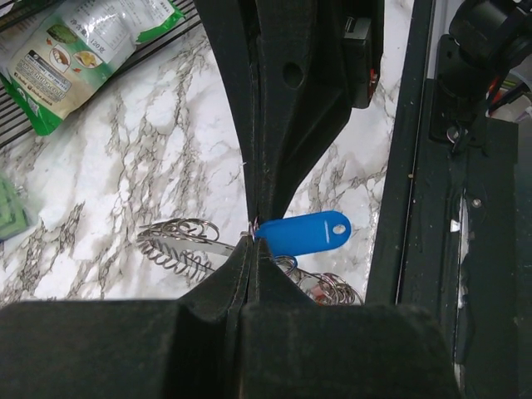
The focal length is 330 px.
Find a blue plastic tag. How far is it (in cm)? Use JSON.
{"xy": [320, 232], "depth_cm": 15.9}
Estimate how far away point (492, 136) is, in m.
0.44
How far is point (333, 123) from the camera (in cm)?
17.3
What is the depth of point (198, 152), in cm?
45.1
